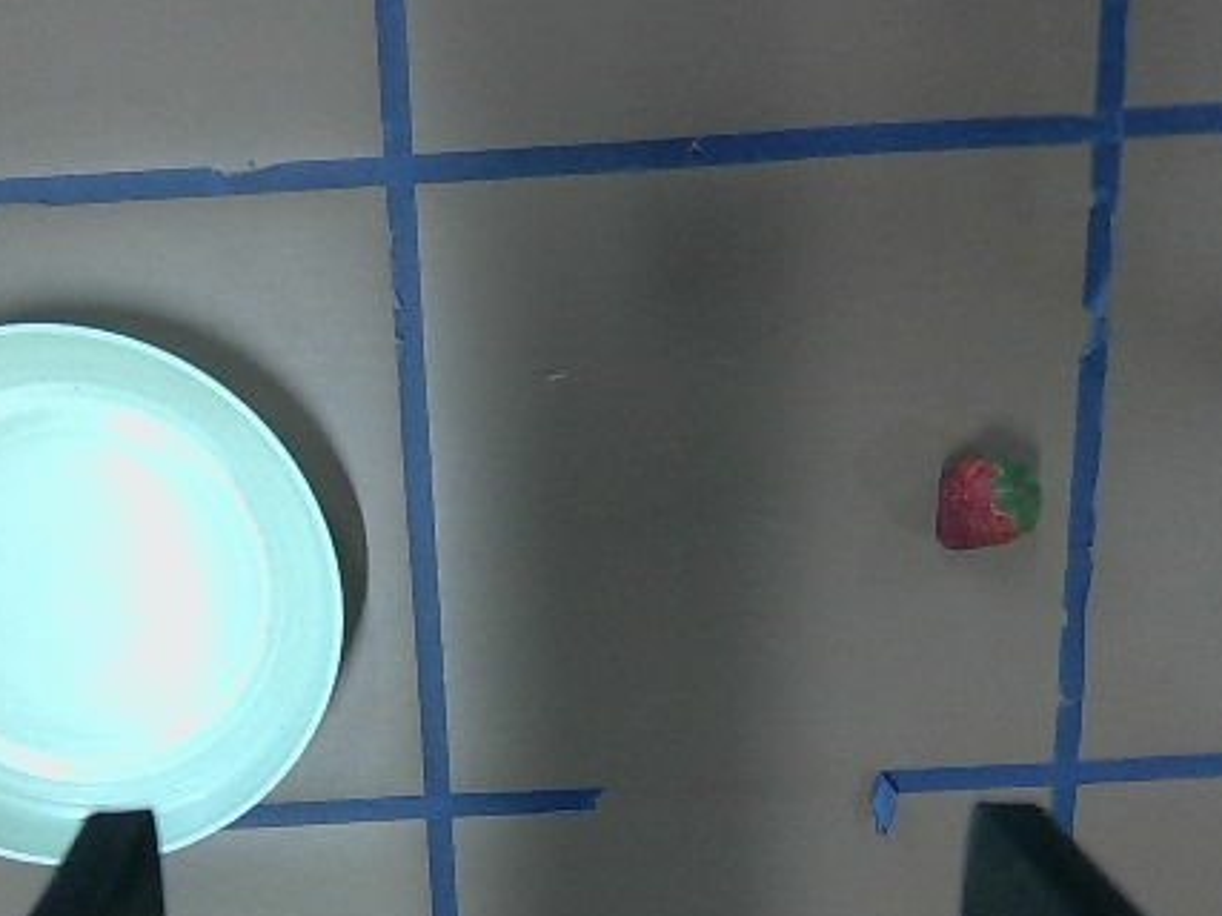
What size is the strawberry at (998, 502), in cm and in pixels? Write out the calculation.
True size: about 3.2 cm
Endpoints: (940, 502), (1040, 502)
Size in pixels = 1040 - 940 = 100 px
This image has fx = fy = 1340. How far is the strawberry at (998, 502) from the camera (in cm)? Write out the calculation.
Depth = focal length * true size / size in pixels = 1340 * 3.2 / 100 = 42.9 cm
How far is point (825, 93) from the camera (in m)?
0.445
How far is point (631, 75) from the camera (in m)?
0.444
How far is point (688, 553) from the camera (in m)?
0.486
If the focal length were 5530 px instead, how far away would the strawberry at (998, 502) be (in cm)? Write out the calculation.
Depth = focal length * true size / size in pixels = 5530 * 3.2 / 100 = 177.0 cm
